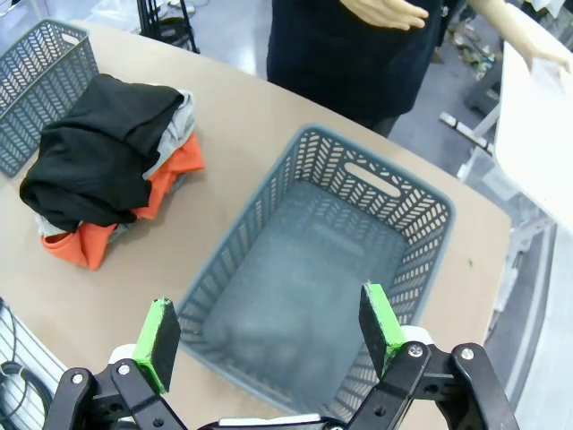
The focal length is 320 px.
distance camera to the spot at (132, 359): 0.090 meters.
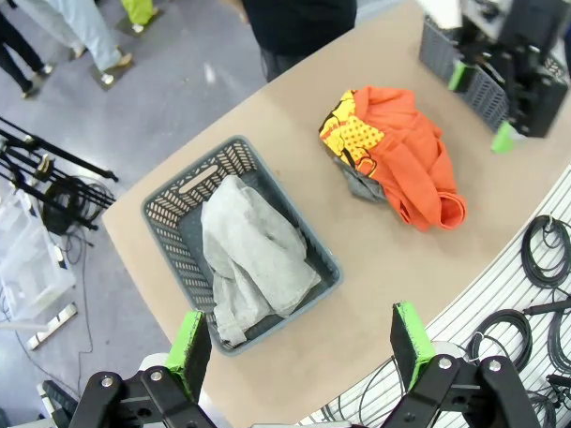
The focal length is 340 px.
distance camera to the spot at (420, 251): 0.594 meters.
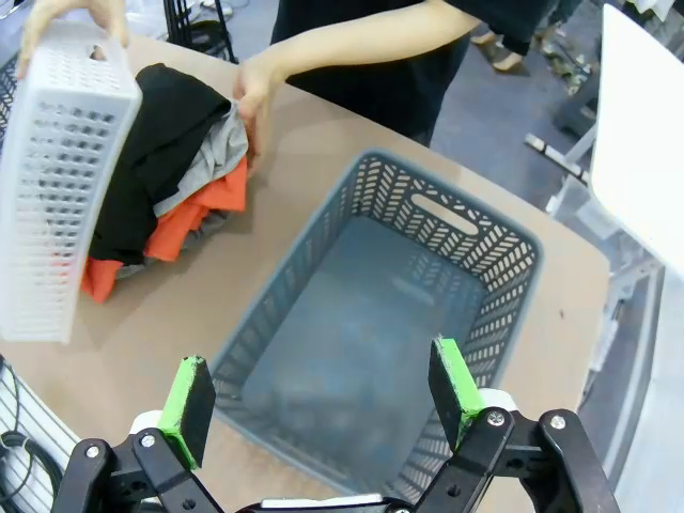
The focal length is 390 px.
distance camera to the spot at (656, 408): 1.139 meters.
